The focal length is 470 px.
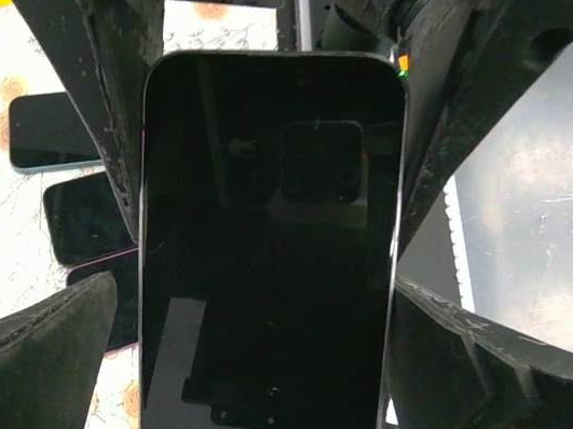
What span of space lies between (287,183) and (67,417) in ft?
0.264

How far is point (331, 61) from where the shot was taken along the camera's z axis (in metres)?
0.121

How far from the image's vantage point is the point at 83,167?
38.0cm

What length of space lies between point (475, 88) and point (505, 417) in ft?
0.211

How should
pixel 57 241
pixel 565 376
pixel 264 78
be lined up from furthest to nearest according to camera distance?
pixel 57 241, pixel 264 78, pixel 565 376

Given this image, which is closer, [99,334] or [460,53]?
[460,53]

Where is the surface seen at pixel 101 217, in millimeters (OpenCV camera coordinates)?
(-149, 2, 362)

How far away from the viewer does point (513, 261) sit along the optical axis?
407mm

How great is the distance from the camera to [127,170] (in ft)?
0.401

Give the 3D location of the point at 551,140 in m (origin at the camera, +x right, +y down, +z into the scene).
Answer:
(0.246, -0.069, 0.453)

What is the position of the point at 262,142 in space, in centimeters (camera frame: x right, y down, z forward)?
(-0.7, -1.9, 12.2)

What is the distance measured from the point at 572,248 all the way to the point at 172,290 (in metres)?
0.405

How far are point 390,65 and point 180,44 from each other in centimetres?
36.1

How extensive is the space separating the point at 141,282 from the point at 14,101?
13.61 inches

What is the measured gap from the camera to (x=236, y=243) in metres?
0.123

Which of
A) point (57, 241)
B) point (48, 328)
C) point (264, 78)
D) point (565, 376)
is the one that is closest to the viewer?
point (565, 376)

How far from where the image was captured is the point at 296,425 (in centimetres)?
12.6

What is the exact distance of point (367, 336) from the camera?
0.407 feet

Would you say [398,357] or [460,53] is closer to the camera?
[460,53]

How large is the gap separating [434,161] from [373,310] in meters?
0.041

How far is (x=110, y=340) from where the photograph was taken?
0.332 metres

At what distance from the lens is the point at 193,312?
12.4cm
